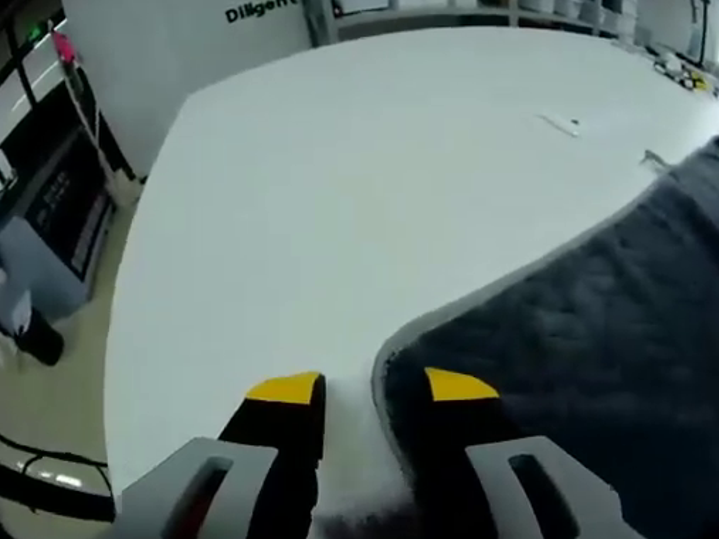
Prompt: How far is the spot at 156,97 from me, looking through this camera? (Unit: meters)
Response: 1.529 m.

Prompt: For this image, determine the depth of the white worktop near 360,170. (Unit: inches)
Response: 9.1 in.

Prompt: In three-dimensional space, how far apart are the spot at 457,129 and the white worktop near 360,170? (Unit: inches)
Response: 4.2 in.

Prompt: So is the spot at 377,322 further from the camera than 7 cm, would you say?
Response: Yes.

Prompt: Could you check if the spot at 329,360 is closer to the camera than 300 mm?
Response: Yes.

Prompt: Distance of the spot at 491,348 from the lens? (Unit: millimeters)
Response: 121 mm.

